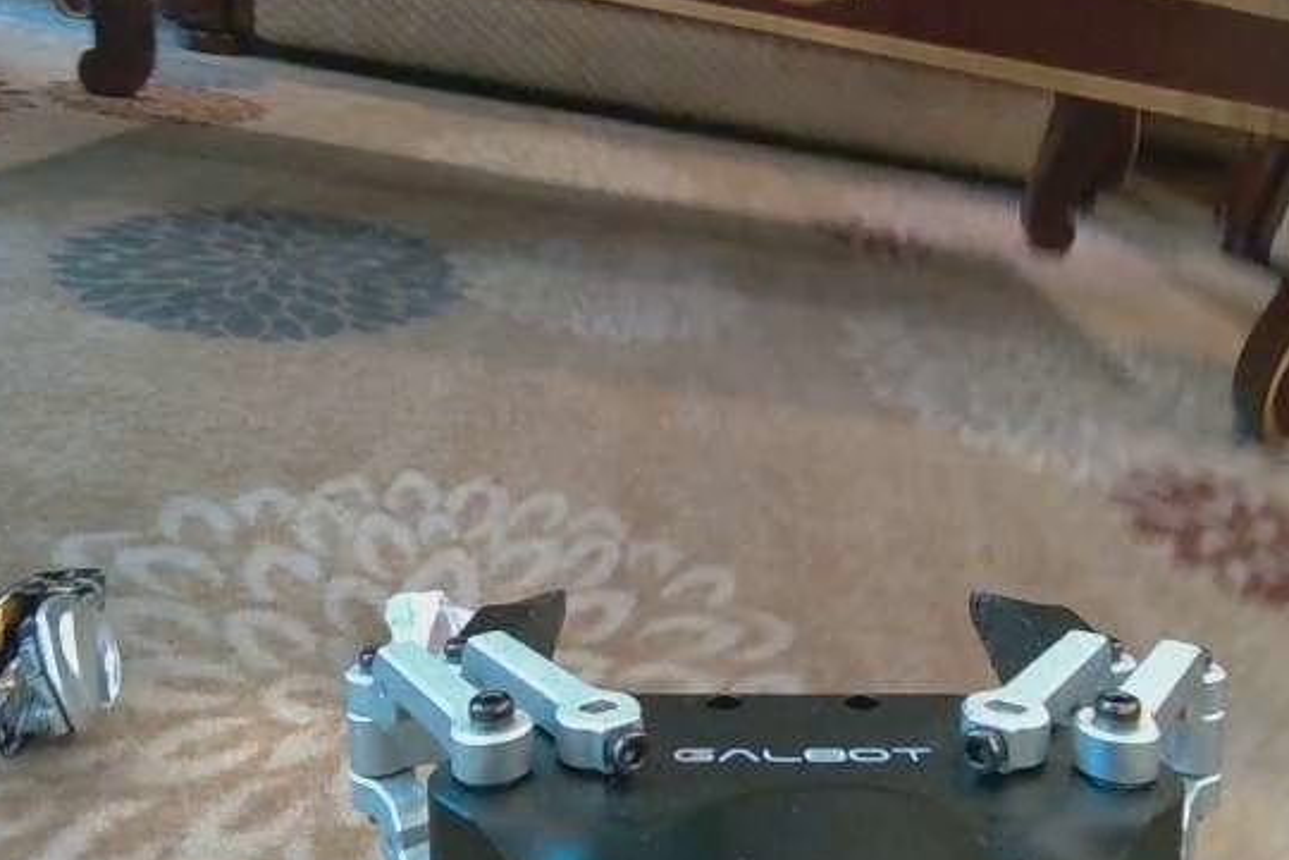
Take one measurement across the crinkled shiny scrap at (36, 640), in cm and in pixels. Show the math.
True size ≈ 7.2 cm
Endpoints: (24, 580), (56, 739)
Size in the image = √((56 - 24)² + (739 - 580)²) = 162 px
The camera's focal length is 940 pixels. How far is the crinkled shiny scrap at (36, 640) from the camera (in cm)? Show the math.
Distance = focal length · true size / size in the image = 940 · 7.2 / 162 = 41.8 cm
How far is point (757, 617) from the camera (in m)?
0.57
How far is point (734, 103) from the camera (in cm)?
194.6
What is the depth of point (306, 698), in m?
0.45
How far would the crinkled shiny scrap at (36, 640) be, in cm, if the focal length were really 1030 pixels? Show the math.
Distance = focal length · true size / size in the image = 1030 · 7.2 / 162 = 45.8 cm
